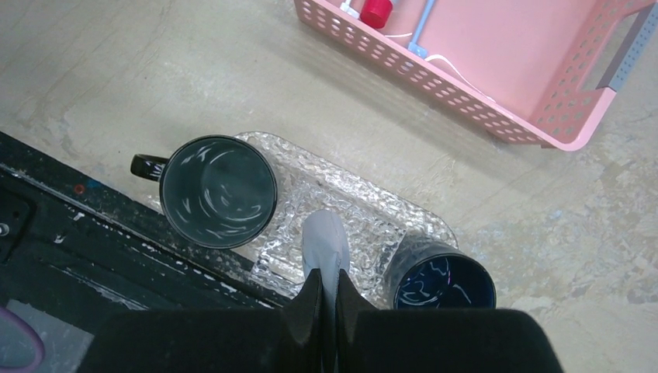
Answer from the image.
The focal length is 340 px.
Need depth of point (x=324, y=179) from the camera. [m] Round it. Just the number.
0.36
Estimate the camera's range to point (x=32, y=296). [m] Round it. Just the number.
0.34
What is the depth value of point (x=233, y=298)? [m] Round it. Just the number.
0.36
